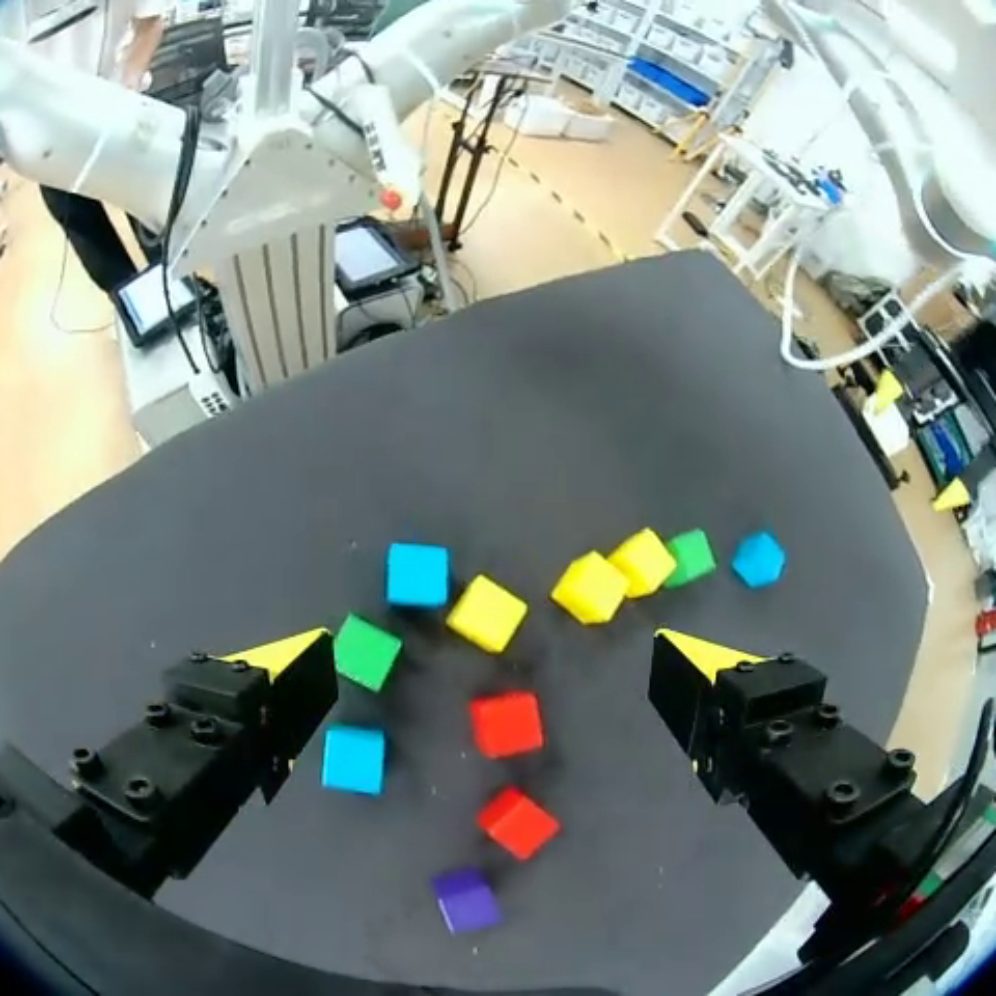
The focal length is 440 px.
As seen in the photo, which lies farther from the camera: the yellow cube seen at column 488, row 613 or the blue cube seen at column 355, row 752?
The yellow cube
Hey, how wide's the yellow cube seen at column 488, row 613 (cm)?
3.4 centimetres
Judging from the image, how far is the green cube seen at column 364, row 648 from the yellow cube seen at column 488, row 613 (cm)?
6.8 centimetres
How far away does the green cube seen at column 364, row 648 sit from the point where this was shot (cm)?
20.0 centimetres
